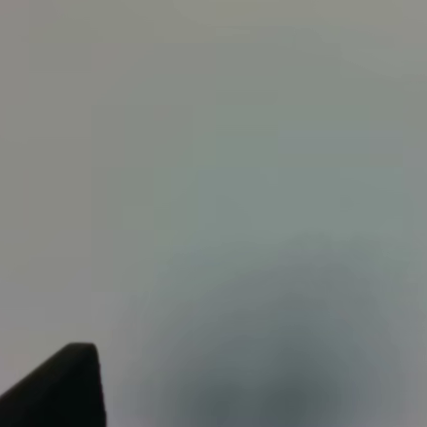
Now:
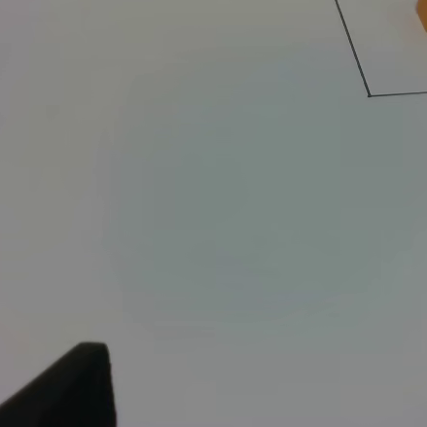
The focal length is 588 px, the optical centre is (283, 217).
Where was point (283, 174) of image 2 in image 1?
[398, 164]
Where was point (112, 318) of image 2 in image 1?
[206, 312]
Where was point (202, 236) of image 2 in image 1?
[303, 231]
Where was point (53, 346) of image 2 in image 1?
[148, 334]
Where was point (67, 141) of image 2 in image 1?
[172, 87]
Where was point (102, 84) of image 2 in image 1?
[214, 11]
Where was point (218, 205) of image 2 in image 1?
[323, 194]
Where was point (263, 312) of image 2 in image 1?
[353, 331]
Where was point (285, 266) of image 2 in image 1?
[384, 281]
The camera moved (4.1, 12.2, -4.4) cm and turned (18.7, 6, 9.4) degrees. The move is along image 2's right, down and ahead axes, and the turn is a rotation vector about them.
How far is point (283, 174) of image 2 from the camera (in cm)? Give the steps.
Same point in image 1: (398, 164)
Lens distortion: small
Without the rotation = (398, 164) rotated by (-18.7, -6, -9.4) degrees = (342, 344)
Parallax in y = 344 − 174 = 170 px
Pixels from centre = 344 − 217 = 127 px
Depth = (focal length × move down − pixels from centre × move ahead) ÷ parallax = (588 × 12.2 − 127 × (-4.4)) ÷ 170 = (7173.6 − (-558.8)) ÷ 170 = 7732.4 ÷ 170 = 45.5 cm
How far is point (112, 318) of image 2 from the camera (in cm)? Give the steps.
Same point in image 1: (206, 312)
Lens distortion: small
Without the rotation = (206, 312) rotated by (-18.7, -6, -9.4) degrees = (165, 551)
Parallax in y = 551 − 318 = 233 px
Pixels from centre = 551 − 217 = 334 px
Depth = (focal length × move down − pixels from centre × move ahead) ÷ parallax = (588 × 12.2 − 334 × (-4.4)) ÷ 233 = (7173.6 − (-1469.6)) ÷ 233 = 8643.2 ÷ 233 = 37.1 cm
